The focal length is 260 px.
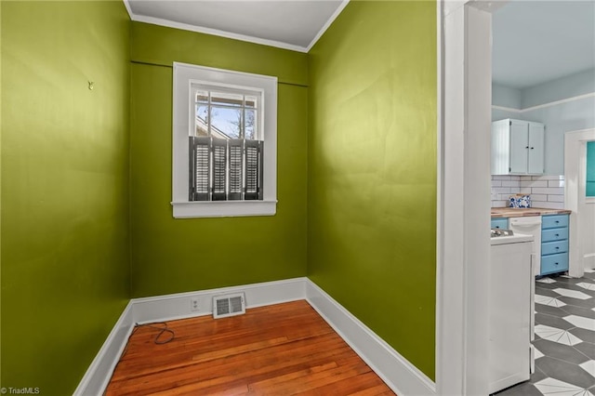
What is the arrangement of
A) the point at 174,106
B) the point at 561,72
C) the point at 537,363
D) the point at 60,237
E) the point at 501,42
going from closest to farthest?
the point at 60,237
the point at 537,363
the point at 174,106
the point at 501,42
the point at 561,72

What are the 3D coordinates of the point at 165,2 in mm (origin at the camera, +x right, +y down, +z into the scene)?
(-1101, -1639, 2170)

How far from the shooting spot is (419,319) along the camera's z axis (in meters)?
1.44

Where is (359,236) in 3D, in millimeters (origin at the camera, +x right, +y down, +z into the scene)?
(474, 296, 1985)

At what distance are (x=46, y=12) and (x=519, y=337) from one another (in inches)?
113

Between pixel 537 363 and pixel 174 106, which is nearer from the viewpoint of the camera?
pixel 537 363

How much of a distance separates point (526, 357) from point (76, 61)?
10.0 feet

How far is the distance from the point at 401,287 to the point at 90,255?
182cm

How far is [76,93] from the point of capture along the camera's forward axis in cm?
131

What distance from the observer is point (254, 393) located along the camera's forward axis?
62.1 inches

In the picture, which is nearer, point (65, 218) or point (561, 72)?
point (65, 218)

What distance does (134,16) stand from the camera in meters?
2.34

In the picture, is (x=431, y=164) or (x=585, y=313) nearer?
(x=431, y=164)

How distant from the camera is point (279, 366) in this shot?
1.82m

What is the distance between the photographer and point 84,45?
138cm

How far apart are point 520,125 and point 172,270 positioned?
16.7 feet

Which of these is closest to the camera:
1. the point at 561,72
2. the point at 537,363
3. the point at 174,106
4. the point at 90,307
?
the point at 90,307

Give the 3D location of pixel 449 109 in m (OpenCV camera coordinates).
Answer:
(0.73, -0.43, 1.25)

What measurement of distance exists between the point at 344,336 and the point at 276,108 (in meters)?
2.28

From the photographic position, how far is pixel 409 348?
1.51 metres

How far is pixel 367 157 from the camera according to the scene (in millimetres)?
1868

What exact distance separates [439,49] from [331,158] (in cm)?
125

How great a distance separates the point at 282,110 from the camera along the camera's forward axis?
282cm
